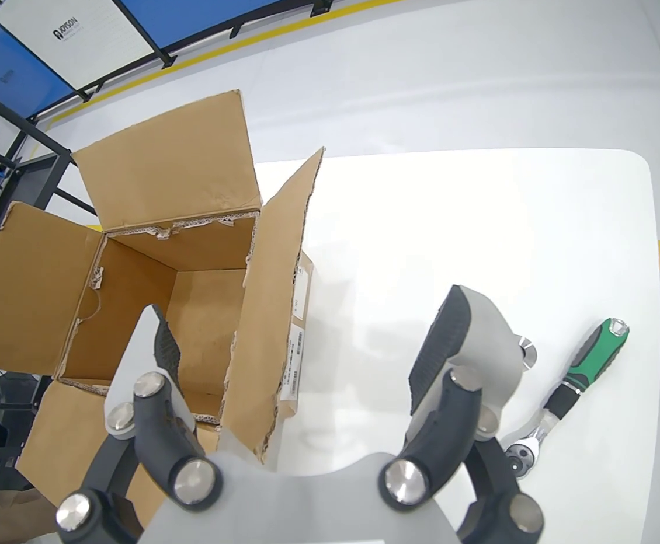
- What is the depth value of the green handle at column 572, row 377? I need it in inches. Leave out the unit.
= 11.3
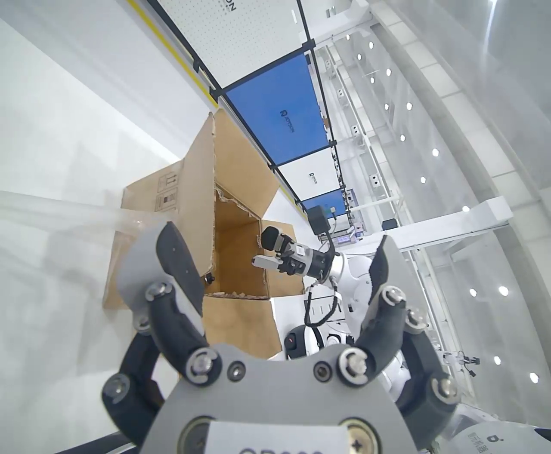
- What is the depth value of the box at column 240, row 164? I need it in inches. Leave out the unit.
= 18.5
